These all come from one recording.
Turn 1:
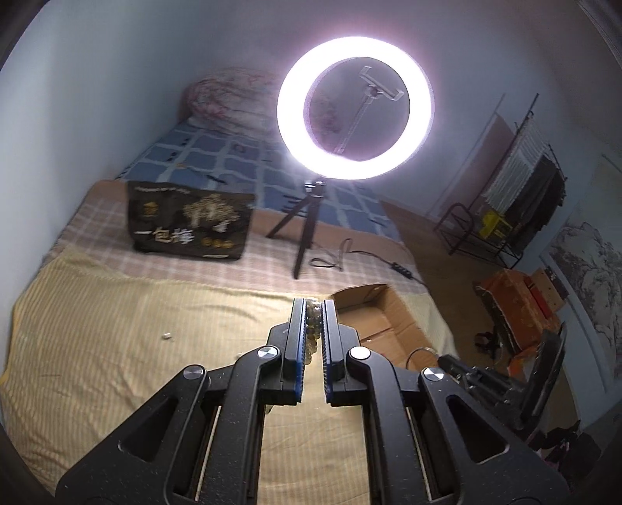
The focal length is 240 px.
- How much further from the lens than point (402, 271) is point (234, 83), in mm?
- 174 millimetres
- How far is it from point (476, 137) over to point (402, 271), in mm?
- 1898 millimetres
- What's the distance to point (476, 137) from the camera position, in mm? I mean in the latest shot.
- 1644 millimetres
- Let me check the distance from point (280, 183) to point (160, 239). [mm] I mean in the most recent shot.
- 522 millimetres
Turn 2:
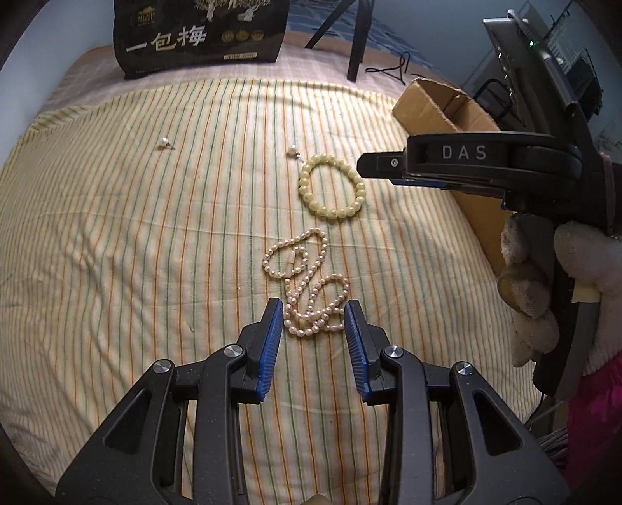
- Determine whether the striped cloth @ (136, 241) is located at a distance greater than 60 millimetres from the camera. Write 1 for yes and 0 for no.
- 1
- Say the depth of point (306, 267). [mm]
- 161 millimetres
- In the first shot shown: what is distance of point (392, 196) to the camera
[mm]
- 2030 millimetres
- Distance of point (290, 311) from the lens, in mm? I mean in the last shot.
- 145 millimetres
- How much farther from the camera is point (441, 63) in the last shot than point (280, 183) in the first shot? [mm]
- 477 millimetres
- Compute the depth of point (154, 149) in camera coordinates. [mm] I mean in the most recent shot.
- 164 millimetres
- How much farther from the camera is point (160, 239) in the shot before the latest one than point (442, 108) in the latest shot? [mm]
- 79 millimetres
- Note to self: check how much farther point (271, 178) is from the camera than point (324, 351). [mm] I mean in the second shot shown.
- 40 millimetres
